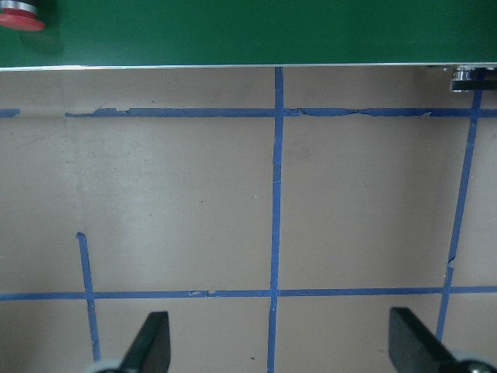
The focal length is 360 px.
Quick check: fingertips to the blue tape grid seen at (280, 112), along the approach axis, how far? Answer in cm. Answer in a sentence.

Looking down the gripper's axis, the fingertips are behind the blue tape grid seen at (280, 112) by 28.1 centimeters.

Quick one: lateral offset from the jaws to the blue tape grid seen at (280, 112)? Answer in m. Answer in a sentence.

Relative to the jaws, the side-to-side position of the blue tape grid seen at (280, 112) is 0.023 meters right.

